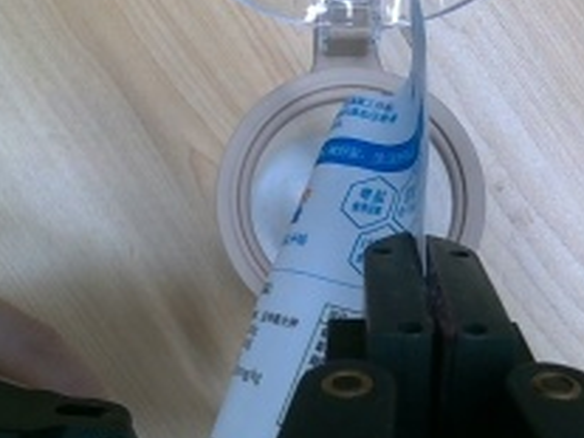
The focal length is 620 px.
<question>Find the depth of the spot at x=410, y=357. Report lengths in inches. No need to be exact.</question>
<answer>3 in</answer>
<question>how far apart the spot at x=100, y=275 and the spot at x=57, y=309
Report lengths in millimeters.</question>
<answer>23 mm</answer>
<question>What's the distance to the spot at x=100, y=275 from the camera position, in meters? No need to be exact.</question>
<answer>0.27 m</answer>
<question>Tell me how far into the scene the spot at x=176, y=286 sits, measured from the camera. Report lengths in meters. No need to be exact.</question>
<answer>0.27 m</answer>
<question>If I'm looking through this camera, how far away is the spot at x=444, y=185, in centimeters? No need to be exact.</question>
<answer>18 cm</answer>
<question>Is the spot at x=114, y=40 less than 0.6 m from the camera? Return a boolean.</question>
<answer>true</answer>
